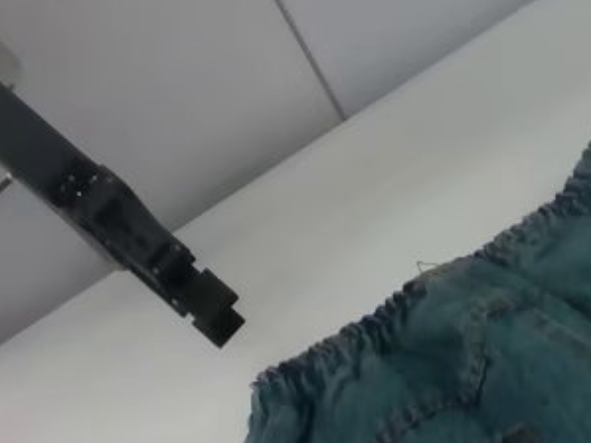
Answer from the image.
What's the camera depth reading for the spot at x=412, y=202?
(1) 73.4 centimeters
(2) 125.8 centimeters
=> 1
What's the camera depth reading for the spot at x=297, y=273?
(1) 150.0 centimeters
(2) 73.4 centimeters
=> 2
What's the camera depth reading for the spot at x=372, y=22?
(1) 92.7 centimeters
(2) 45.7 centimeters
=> 1
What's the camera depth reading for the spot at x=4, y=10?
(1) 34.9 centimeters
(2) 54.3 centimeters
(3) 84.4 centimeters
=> 3
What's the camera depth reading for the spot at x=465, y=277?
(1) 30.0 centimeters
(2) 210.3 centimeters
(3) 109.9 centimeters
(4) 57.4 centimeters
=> 4
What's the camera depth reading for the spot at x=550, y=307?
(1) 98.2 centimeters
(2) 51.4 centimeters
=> 2
